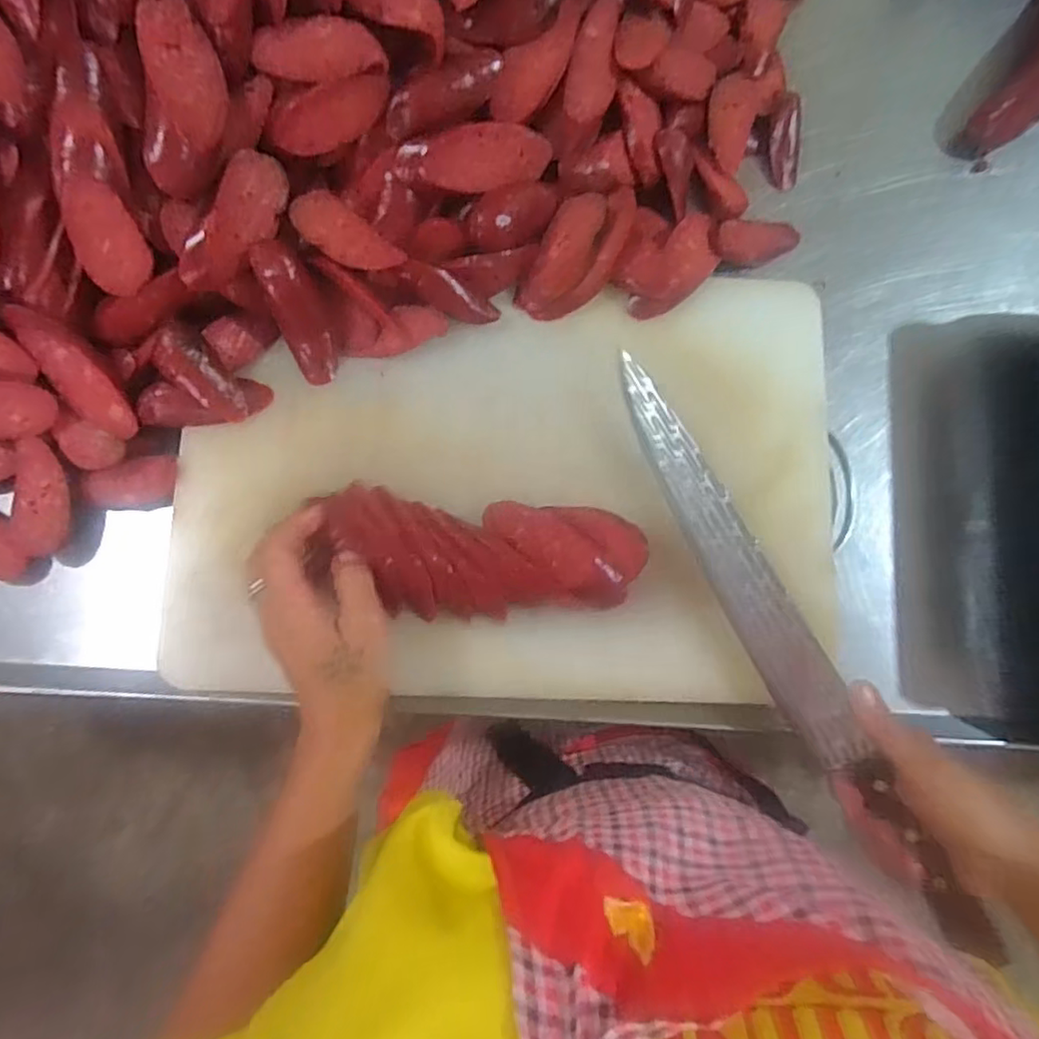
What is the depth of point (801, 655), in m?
0.376
